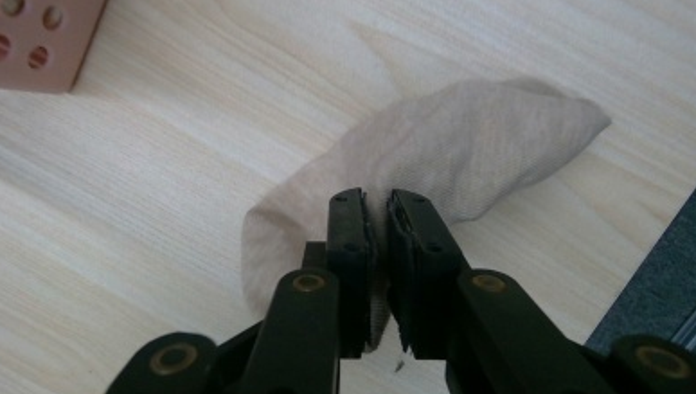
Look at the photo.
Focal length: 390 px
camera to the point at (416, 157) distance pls Maybe 135 mm.
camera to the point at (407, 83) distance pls Maybe 152 mm.
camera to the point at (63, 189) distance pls Maybe 169 mm.
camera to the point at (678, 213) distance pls Maybe 152 mm.
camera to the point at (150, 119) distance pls Maybe 161 mm.
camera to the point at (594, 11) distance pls Maybe 144 mm.
